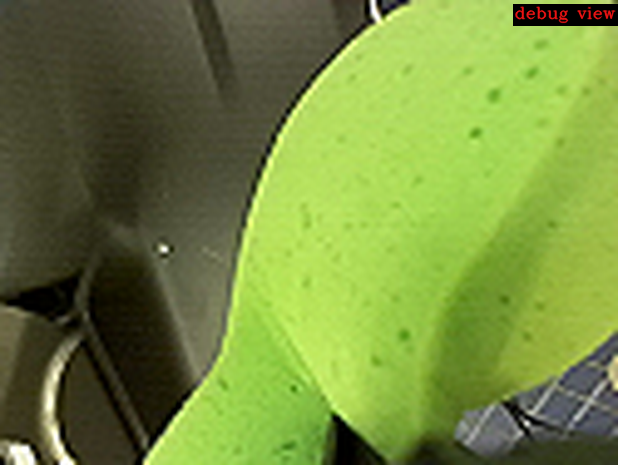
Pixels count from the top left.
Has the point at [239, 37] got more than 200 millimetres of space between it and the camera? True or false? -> True
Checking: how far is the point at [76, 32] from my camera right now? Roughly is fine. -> 285 millimetres
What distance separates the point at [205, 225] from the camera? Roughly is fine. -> 293 millimetres
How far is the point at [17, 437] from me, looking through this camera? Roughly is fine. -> 244 millimetres
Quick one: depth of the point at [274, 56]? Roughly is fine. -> 257 millimetres
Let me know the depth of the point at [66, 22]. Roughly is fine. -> 286 millimetres
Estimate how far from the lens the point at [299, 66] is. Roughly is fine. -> 255 millimetres
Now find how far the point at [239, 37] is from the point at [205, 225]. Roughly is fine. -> 121 millimetres
